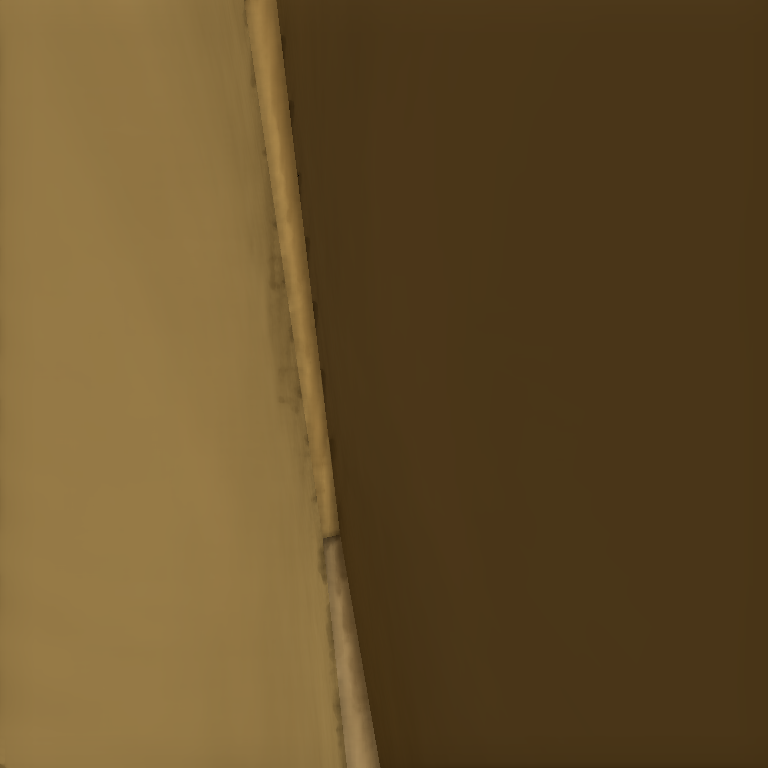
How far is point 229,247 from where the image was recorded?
0.226 metres

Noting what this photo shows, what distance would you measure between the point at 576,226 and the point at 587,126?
0.056 feet

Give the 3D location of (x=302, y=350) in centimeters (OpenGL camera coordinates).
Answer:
(-36.7, 15.1, -141.3)

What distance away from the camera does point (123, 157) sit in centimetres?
9.0

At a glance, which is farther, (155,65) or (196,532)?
(155,65)

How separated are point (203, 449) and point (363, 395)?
0.239 metres

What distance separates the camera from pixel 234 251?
0.800ft

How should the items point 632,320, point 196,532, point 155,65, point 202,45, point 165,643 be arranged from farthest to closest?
point 202,45
point 155,65
point 196,532
point 165,643
point 632,320

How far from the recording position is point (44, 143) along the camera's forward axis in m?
0.060

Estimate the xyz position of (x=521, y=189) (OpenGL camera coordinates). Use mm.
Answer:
(34, 48, -78)

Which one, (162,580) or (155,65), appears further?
(155,65)

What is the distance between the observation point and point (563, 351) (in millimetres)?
72

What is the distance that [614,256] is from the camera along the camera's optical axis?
0.058 metres

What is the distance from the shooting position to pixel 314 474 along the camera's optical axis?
1646mm

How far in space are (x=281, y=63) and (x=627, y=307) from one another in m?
1.529

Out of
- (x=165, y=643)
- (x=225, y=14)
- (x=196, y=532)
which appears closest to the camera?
(x=165, y=643)

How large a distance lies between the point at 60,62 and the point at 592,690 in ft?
0.619

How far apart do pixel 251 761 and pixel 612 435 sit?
0.187 meters

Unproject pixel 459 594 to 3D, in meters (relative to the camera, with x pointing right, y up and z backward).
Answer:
(0.037, -0.102, -0.153)

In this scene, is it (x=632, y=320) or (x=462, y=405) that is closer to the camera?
(x=632, y=320)

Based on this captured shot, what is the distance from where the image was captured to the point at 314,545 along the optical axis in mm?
826

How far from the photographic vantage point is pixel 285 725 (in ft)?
0.655

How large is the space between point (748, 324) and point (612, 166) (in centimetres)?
3.5
